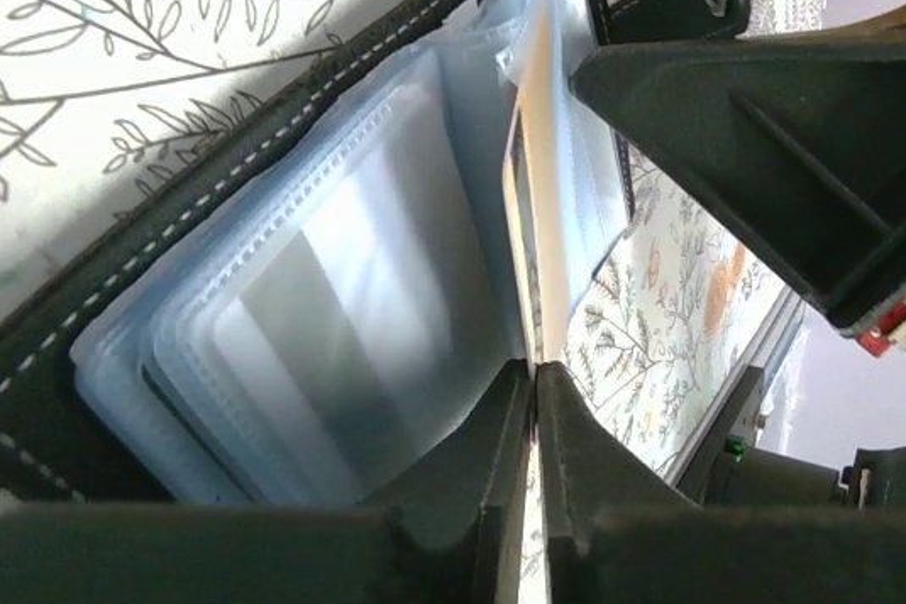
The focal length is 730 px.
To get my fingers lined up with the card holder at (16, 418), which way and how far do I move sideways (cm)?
5.3 centimetres to the left, more or less.
